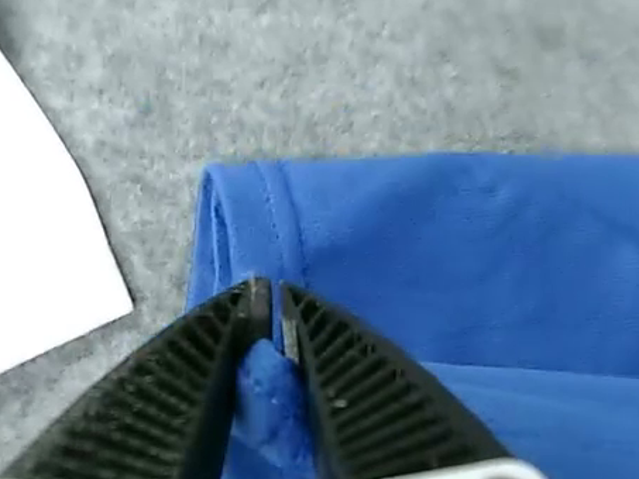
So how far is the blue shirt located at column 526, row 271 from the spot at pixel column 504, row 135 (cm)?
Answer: 4.5 centimeters
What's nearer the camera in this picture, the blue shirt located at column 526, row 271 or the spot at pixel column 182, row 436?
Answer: The spot at pixel column 182, row 436
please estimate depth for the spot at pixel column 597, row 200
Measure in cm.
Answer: 18.2 centimeters
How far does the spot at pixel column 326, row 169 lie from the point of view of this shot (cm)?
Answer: 16.5 centimeters
